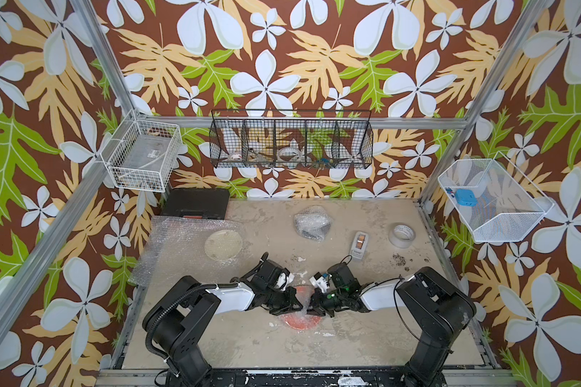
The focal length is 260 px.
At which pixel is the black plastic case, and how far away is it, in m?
(203, 203), 1.210 m
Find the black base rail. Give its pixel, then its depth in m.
(281, 384), 0.765 m
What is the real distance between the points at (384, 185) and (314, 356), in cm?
80.9
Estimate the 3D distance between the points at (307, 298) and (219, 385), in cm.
35.7
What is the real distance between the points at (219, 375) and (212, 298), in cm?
41.4
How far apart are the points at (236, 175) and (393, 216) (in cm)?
72.4
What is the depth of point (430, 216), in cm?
123.0
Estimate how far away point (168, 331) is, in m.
0.465
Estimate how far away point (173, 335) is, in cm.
46.0
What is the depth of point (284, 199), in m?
1.250
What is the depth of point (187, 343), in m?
0.467
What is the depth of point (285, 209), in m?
1.202
